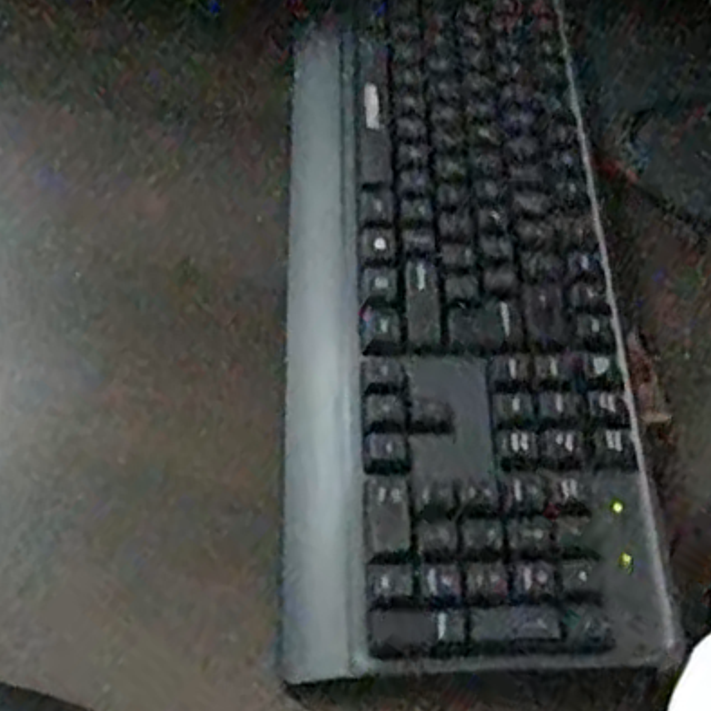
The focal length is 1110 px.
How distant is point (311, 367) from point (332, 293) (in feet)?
0.132

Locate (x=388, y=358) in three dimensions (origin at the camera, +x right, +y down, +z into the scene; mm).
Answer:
(16, 1, 514)

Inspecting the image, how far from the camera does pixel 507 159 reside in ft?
1.920

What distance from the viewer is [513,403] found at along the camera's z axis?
502 millimetres

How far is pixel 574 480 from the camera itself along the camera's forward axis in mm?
479

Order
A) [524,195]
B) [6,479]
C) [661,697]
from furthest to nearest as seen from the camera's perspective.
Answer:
[524,195] > [6,479] > [661,697]

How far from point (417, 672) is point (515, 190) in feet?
0.820

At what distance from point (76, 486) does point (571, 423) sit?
22.5 centimetres

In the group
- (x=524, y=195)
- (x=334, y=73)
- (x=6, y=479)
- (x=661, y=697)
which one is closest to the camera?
(x=661, y=697)

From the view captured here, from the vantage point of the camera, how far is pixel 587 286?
21.13 inches

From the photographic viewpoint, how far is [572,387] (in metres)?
0.504

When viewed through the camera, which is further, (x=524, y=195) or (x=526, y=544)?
(x=524, y=195)

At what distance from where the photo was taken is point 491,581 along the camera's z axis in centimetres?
45.7

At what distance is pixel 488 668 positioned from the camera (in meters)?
0.441

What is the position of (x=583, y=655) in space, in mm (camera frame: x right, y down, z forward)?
(91, 119, 442)

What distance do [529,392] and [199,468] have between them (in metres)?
0.155

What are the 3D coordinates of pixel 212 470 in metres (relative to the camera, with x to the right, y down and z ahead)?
(-0.065, 0.052, 0.514)

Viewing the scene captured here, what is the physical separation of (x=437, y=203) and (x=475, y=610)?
21.4cm

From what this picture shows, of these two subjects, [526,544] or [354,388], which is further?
[354,388]

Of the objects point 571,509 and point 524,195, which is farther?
point 524,195

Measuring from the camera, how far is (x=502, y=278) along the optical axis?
0.540 metres

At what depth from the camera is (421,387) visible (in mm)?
508

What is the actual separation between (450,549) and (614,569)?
6.8 centimetres
